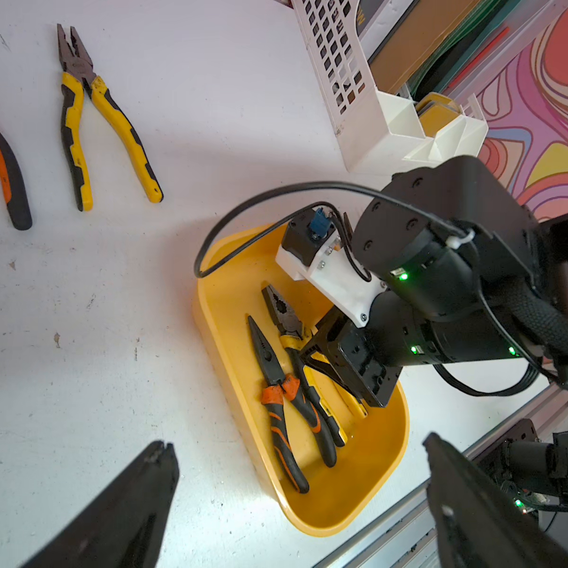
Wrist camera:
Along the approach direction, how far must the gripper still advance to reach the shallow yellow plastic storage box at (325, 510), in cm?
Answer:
9.6
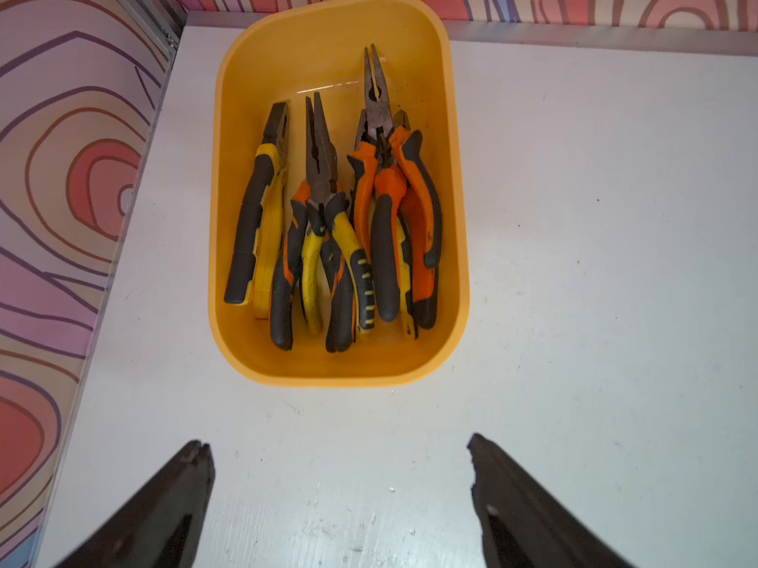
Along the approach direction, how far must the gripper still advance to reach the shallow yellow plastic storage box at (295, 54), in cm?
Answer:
24.5
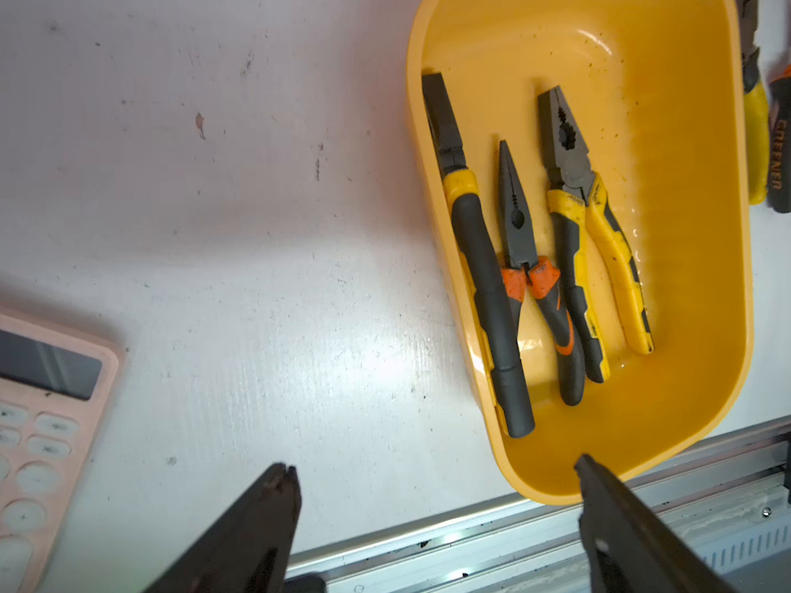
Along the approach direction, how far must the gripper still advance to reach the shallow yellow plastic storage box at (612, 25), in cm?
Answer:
18.5
